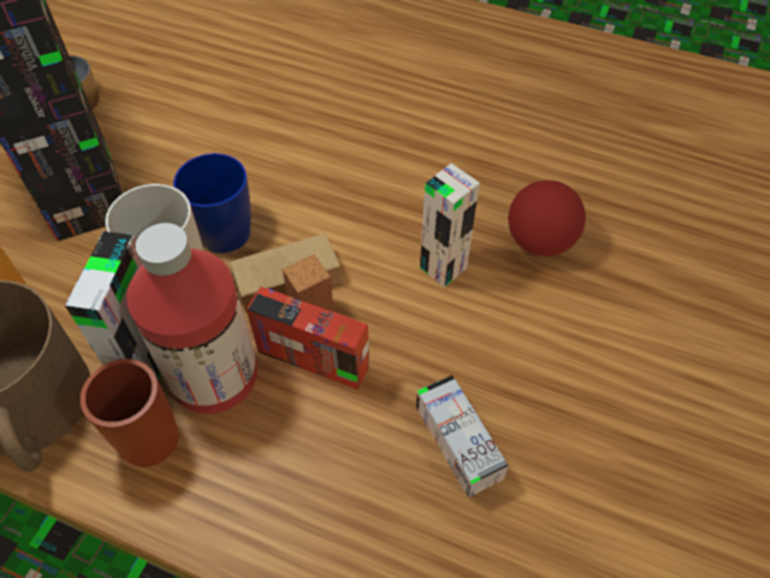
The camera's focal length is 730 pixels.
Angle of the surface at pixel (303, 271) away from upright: 90 deg
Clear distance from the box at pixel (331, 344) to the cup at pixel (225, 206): 0.084m
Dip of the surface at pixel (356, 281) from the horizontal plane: 0 deg
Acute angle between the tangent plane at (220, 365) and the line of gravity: 0 deg
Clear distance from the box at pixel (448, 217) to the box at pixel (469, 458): 0.098m
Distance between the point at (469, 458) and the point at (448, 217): 0.176m
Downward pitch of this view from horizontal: 55 deg
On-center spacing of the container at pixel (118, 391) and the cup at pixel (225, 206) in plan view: 0.199m
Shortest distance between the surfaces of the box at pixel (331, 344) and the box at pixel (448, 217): 0.098m
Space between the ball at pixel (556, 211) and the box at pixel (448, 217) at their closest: 0.041m
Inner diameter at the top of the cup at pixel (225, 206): 0.056m
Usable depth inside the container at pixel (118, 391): 0.068m
